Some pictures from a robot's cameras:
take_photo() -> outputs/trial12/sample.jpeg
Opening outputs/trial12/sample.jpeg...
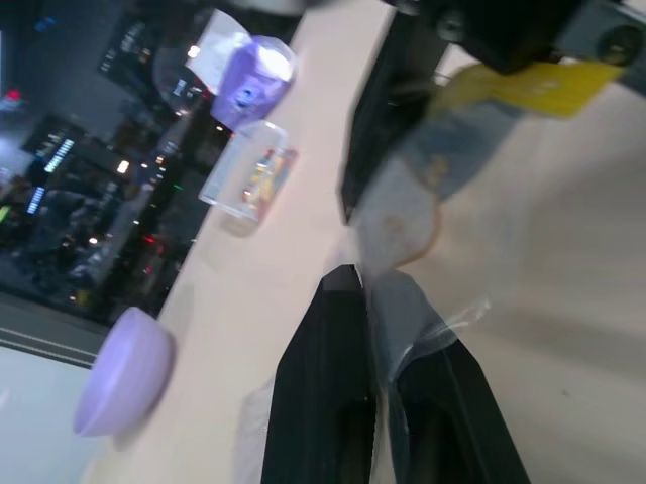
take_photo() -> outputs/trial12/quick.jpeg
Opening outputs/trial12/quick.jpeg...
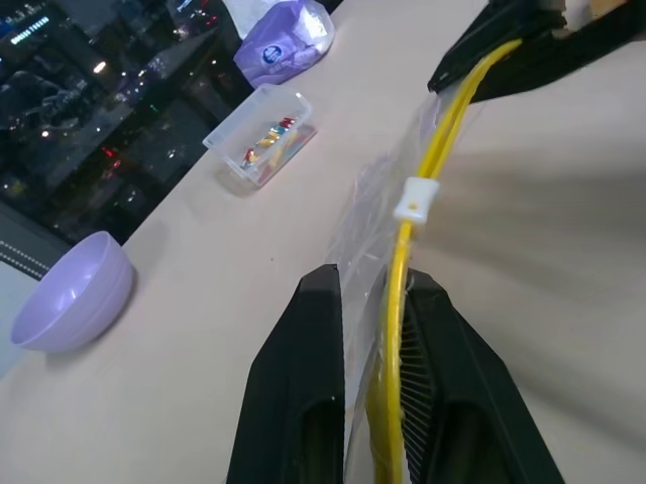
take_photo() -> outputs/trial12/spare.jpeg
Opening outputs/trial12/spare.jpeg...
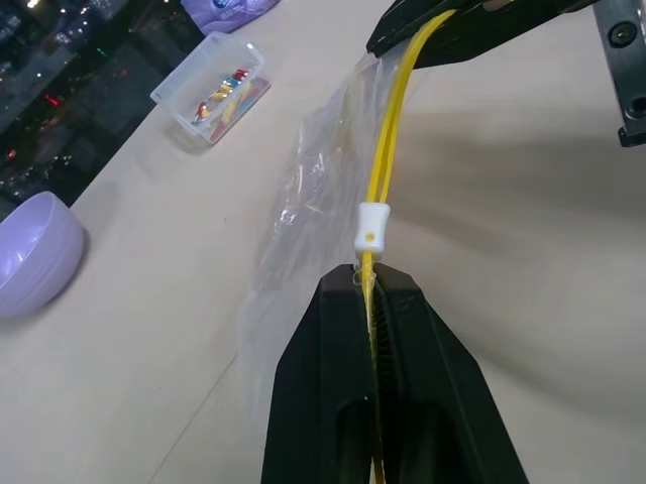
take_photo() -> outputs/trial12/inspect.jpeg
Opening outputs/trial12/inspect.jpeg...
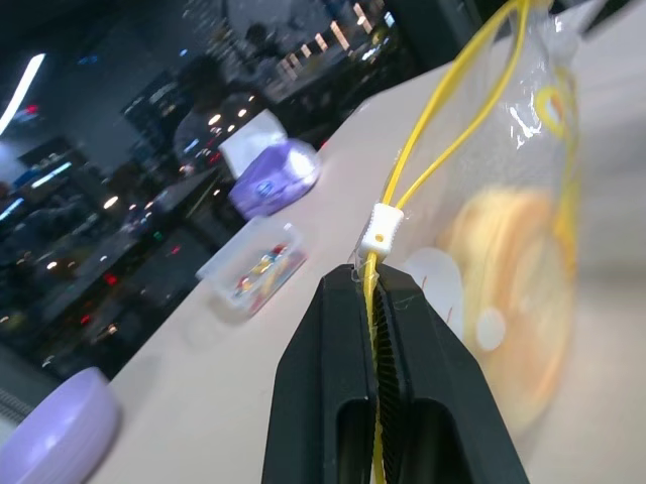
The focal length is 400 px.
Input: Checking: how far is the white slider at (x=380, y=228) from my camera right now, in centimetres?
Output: about 9.3 cm
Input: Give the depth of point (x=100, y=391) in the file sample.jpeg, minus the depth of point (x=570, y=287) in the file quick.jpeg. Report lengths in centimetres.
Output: 21.9 cm
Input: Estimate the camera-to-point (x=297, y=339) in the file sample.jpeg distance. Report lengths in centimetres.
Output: about 7.0 cm
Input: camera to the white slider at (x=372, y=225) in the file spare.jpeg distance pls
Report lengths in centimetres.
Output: about 8.9 cm
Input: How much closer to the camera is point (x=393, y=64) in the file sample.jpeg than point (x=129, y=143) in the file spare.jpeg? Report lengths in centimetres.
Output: 37.6 cm
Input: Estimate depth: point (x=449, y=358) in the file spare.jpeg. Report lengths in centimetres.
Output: about 6.5 cm
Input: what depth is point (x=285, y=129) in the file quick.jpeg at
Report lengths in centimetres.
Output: about 42.8 cm
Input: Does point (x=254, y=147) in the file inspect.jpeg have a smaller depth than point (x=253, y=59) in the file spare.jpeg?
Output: no
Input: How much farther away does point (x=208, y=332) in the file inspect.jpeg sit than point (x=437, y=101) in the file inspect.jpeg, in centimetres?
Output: about 33.3 cm
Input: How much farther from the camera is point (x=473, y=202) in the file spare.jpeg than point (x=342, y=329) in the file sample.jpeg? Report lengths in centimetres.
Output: 13.9 cm
